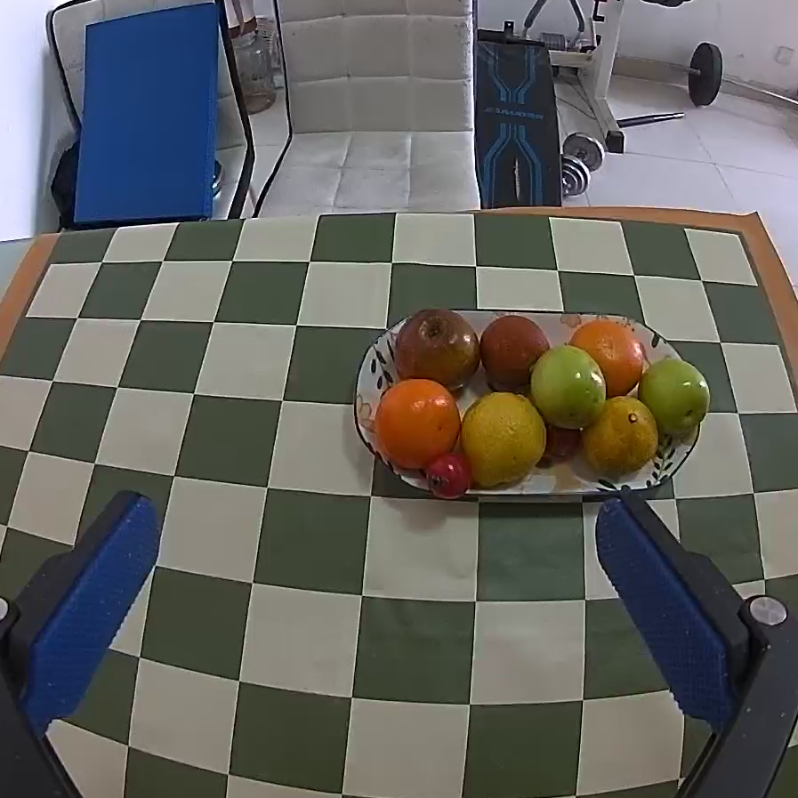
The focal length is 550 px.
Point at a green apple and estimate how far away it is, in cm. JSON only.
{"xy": [568, 387], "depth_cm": 34.4}
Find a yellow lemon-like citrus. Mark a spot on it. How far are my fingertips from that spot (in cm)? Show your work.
Where the fingertips would meet: at (372, 479), depth ~ 13.1 cm
Yellow lemon-like citrus: at (502, 440), depth ~ 34.2 cm
Forward = object depth - fingertip depth = 34.2 - 13.1 = 21.1 cm
Right of the fingertips ~ 8.3 cm
Down from the fingertips ~ 3.2 cm
Straight-line distance = sqrt(forward**2 + right**2 + down**2) = sqrt(21.1**2 + 8.3**2 + 3.2**2) = 22.9 cm
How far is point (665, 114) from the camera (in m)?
1.821
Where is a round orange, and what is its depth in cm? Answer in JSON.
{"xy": [417, 423], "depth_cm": 35.4}
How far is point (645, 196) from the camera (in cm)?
156.2
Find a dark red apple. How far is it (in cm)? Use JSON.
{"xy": [438, 349], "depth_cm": 38.1}
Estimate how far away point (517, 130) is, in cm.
150.7
